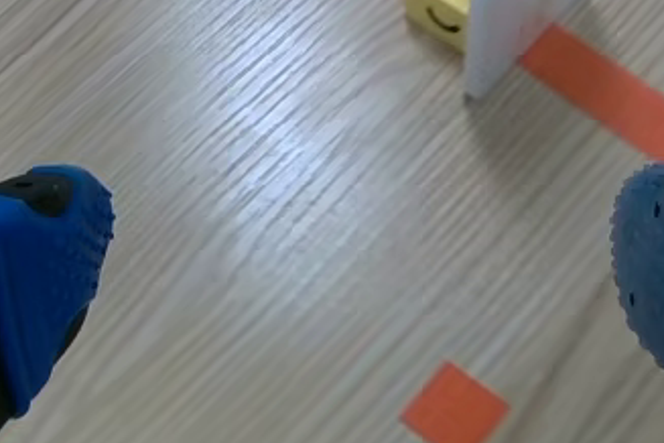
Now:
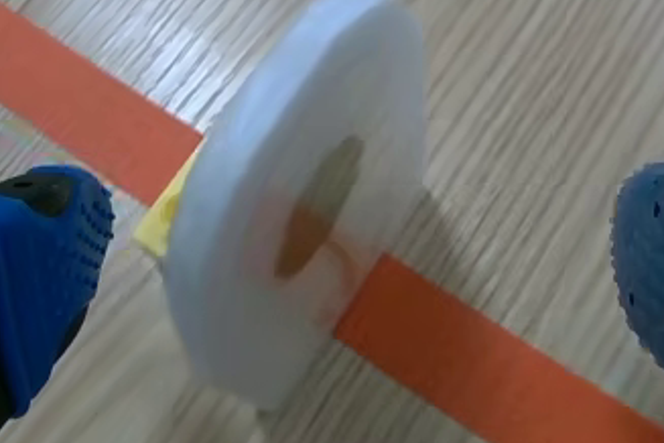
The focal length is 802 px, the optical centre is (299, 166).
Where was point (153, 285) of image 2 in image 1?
[399, 25]
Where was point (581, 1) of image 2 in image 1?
out of view
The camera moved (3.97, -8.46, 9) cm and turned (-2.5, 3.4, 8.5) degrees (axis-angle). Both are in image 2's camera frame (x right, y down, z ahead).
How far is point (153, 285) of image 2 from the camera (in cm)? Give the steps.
Match in image 1: (399, 25)
Lens distortion: small
Corrected for the turn = (399, 25) rotated by (2.5, -3.4, -8.5) degrees = (327, -20)
Shift in y = -20 − 285 = -305 px
Pixels from centre = -20 − 166 = -186 px
Depth = (focal length × move down − pixels from centre × move ahead) ÷ shift = (802 × (-8.46) − (-186) × 9) ÷ (-305) = (-6784.92 − (-1674)) ÷ (-305) = -5110.92 ÷ (-305) = 16.8 cm
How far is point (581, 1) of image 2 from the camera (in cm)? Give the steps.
Match in image 1: out of view, so can't triangulate
Estimated depth ≈ 17.9 cm
